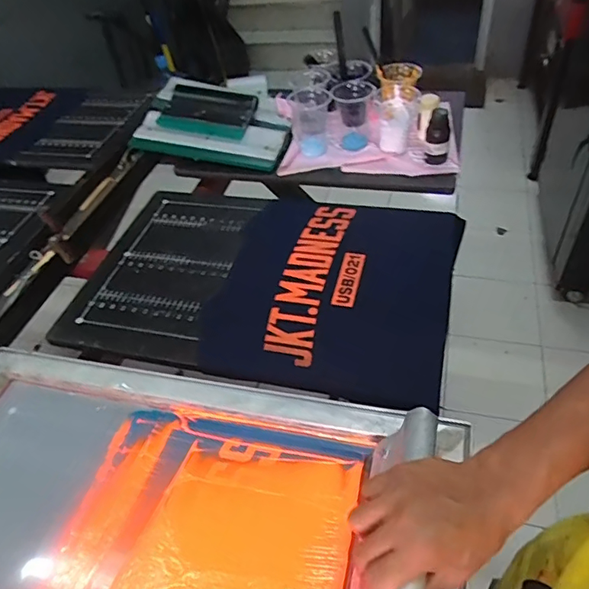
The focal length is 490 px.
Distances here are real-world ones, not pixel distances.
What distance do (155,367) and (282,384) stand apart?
0.612 ft

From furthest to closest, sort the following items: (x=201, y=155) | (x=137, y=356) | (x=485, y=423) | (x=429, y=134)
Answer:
1. (x=485, y=423)
2. (x=201, y=155)
3. (x=429, y=134)
4. (x=137, y=356)

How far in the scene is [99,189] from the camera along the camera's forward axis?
98.1cm

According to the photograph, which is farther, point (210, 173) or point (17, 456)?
point (210, 173)

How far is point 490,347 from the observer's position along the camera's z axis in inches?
61.19

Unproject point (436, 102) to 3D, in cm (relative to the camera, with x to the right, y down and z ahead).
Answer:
(27.7, -37.3, 95.1)

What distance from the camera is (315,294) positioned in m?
0.76

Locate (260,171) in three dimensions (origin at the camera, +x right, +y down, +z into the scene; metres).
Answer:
(-0.069, -0.252, 0.999)

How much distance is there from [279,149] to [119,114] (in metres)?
0.52

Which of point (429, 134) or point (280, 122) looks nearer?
point (429, 134)

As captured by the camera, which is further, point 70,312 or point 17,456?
point 70,312

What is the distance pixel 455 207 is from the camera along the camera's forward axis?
196.8cm

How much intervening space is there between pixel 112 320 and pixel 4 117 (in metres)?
0.87

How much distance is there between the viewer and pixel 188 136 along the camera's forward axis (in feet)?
3.40

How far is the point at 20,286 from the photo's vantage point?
823mm

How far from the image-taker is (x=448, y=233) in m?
0.86

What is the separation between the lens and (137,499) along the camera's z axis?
0.56 meters

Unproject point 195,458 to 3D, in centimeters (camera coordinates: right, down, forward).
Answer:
(-11.7, 19.3, 57.8)

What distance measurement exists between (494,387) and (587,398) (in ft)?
3.84

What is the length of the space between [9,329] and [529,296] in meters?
1.51

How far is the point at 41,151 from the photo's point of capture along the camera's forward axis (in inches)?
45.35

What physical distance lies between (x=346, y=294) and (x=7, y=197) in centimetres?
76.1

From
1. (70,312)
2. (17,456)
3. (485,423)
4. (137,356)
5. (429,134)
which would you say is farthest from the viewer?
(485,423)
